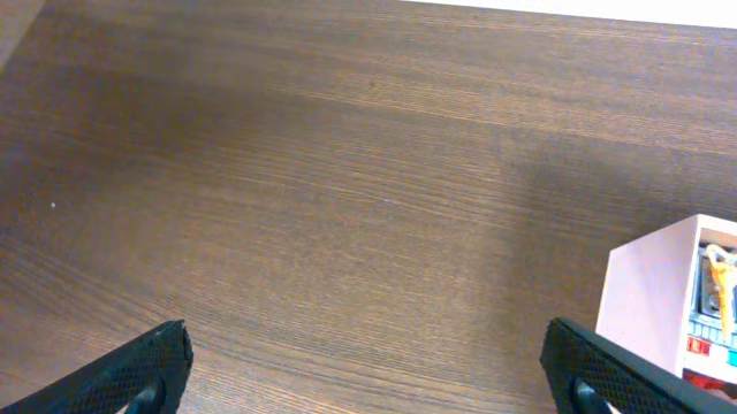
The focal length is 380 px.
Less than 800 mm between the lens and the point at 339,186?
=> yes
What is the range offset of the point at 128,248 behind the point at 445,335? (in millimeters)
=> approx. 58 mm
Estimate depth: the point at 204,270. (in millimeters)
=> approx. 350 mm
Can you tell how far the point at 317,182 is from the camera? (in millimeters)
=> approx. 368 mm
